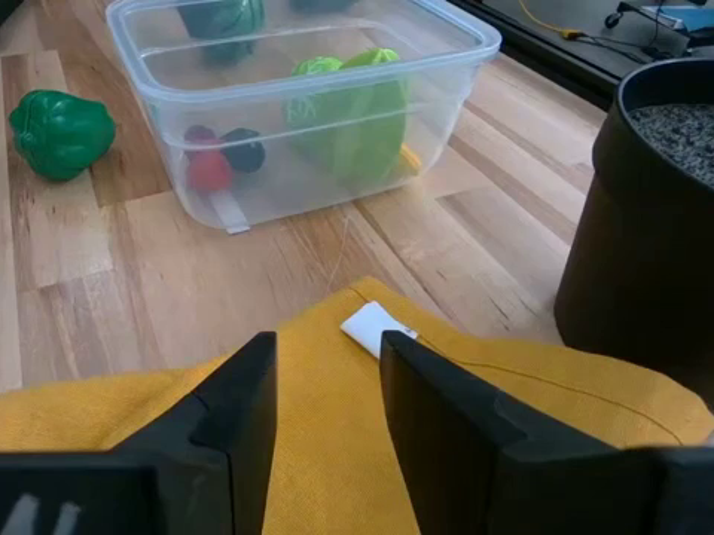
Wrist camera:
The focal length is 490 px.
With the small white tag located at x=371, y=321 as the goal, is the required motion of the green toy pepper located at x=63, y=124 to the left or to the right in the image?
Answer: right
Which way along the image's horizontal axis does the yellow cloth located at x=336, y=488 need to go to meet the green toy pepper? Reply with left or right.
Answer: left
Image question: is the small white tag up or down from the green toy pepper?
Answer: down
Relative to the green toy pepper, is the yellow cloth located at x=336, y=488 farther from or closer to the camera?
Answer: closer
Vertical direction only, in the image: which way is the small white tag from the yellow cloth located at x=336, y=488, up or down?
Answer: up
